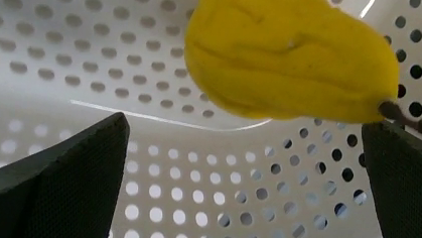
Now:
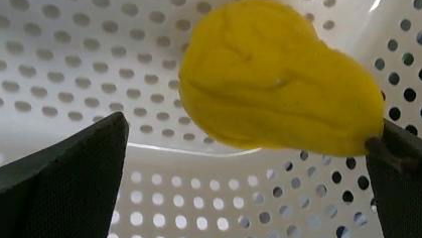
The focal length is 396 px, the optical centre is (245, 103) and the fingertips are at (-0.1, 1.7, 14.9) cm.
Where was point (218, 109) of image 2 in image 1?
[224, 72]
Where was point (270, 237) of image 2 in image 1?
[267, 213]
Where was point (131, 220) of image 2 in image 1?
[127, 189]
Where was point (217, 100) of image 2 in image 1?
[224, 63]
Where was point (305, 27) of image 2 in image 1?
out of view
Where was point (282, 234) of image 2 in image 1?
[279, 210]
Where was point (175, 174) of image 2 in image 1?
[173, 147]
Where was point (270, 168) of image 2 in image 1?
[268, 146]
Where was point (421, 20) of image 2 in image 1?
out of view
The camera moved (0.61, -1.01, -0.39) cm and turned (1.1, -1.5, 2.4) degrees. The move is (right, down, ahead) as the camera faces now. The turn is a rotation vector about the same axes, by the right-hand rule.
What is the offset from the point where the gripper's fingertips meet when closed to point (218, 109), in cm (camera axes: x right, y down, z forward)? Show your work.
Match in image 1: (224, 72)
Lens distortion: small
With the camera's turn undone = (224, 72) rotated by (-1.1, 1.5, -2.4) degrees = (233, 80)
Parallax in y = 80 - 109 = -29 px
Pixels from centre = 80 - 103 = -23 px
Depth = (focal length * move down - pixels from centre * move ahead) / parallax = (396 * (-1.01) - (-23) * (-0.39)) / (-29) = (-399.96 - 8.97) / (-29) = -408.93 / (-29) = 14.1 cm
Right of the camera = (x - centre x) * depth / focal length = (218 - 245) * 14.1 / 396 = -1.0 cm
Down from the camera = (y - centre y) * depth / focal length = (109 - 103) * 14.1 / 396 = 0.2 cm
From the fingertips = (right, down, depth) - fingertips = (-1.0, 0.2, 14.1) - (-0.1, 1.7, 14.9) = (-0.9, -1.5, -0.8) cm
Is that point where the fingertips would close? maybe
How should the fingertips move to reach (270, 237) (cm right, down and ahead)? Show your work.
Match in image 1: (267, 213)
Lens distortion: small
With the camera's turn undone = (267, 213) rotated by (-1.1, 1.5, -2.4) degrees = (282, 220)
Parallax in y = 220 - 237 = -17 px
Pixels from centre = 220 - 103 = 117 px
Depth = (focal length * move down - pixels from centre * move ahead) / parallax = (396 * (-1.01) - 117 * (-0.39)) / (-17) = (-399.96 - (-45.63)) / (-17) = -354.33 / (-17) = 20.8 cm
Right of the camera = (x - centre x) * depth / focal length = (270 - 245) * 20.8 / 396 = 1.3 cm
Down from the camera = (y - centre y) * depth / focal length = (237 - 103) * 20.8 / 396 = 7.0 cm
From the fingertips = (right, down, depth) - fingertips = (1.3, 7.0, 20.8) - (-0.1, 1.7, 14.9) = (1.4, 5.3, 5.9) cm
Is that point where the fingertips would close? no
